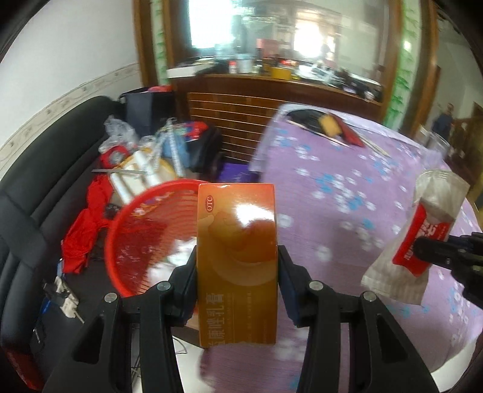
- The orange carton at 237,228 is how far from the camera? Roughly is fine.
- 10 cm
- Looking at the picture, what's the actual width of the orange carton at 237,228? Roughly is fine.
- 4 cm
